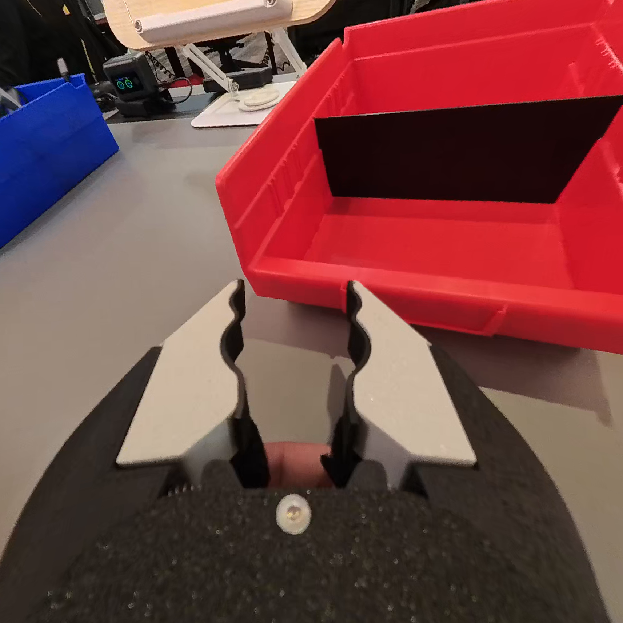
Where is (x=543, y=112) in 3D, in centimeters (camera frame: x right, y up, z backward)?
(14.8, 12.8, -19.6)

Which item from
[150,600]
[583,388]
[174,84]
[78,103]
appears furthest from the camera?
[174,84]

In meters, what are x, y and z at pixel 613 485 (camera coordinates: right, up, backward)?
(0.133, -0.077, -0.136)

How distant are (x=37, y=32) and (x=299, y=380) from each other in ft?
5.037

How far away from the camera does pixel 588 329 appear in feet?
0.438

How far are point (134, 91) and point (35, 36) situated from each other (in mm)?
843

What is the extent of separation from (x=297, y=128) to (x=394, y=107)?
17.9 centimetres

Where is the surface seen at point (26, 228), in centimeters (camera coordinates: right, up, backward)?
(-38.4, 11.0, -37.5)

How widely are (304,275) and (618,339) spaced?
5.73 inches

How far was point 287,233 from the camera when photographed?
0.712ft

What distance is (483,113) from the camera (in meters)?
0.205

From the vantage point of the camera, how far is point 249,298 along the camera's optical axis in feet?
0.778

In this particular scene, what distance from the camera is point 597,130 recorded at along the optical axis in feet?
0.644

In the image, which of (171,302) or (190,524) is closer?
(190,524)

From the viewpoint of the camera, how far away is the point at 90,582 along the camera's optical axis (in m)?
0.041

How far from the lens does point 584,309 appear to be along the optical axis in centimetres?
12.9

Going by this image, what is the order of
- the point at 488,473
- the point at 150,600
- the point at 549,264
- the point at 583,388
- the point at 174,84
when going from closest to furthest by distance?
the point at 150,600 → the point at 488,473 → the point at 583,388 → the point at 549,264 → the point at 174,84

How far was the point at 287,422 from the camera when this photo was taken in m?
0.173

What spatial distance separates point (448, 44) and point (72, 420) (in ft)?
1.477

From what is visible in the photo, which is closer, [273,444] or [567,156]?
[273,444]

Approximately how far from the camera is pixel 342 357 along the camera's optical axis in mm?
193

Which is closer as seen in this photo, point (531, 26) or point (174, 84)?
point (531, 26)

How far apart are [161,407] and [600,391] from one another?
0.207 metres
